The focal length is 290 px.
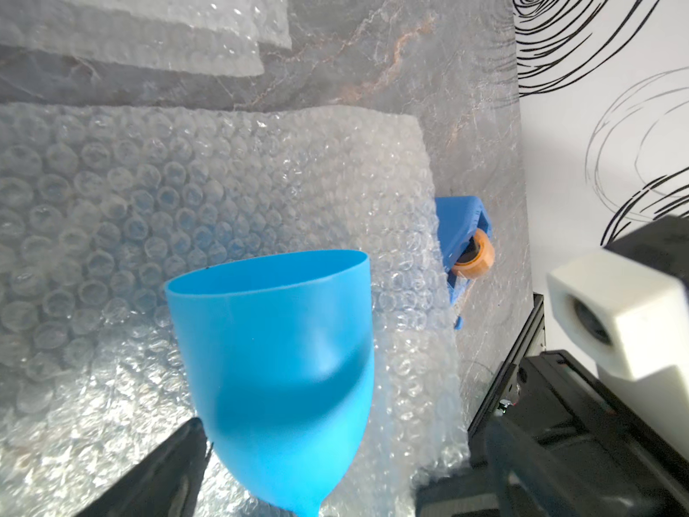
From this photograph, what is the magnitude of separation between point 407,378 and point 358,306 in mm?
62

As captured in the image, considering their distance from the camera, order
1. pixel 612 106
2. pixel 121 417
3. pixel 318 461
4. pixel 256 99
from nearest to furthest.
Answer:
pixel 318 461, pixel 121 417, pixel 256 99, pixel 612 106

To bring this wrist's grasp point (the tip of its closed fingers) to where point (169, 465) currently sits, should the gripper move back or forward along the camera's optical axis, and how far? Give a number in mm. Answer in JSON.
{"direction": "back", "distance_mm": 20}

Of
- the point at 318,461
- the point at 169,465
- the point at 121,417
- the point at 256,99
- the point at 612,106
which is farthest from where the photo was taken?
the point at 612,106

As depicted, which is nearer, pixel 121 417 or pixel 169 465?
pixel 169 465

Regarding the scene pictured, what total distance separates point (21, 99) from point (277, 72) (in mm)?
110

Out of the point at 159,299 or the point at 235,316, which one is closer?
the point at 235,316

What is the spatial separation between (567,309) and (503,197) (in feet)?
1.279

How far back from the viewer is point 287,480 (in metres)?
0.097

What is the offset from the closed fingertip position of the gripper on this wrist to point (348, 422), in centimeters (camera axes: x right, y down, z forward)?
(0.1, 0.4, 0.9)

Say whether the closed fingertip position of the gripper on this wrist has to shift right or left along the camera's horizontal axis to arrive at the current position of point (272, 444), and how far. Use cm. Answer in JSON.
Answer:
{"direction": "left", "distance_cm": 2.4}

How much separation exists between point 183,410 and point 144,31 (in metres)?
0.160

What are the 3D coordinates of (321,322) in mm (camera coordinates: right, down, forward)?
(-7, 19, 92)

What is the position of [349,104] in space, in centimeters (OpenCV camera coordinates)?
(0.3, -10.4, 20.9)

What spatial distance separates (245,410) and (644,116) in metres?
0.636

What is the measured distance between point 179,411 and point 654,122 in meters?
0.661

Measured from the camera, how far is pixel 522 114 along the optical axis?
1.719ft

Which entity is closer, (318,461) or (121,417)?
(318,461)

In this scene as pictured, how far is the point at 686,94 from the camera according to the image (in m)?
0.401

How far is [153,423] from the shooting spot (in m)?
0.130

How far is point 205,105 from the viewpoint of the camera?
141 mm

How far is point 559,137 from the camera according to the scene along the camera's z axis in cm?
50.2

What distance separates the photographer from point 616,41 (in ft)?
1.403

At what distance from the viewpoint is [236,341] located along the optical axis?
0.285 feet

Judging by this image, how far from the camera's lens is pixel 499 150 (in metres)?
0.426

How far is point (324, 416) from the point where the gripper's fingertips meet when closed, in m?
0.007

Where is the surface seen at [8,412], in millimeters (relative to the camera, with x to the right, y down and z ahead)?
(-117, 50, 100)
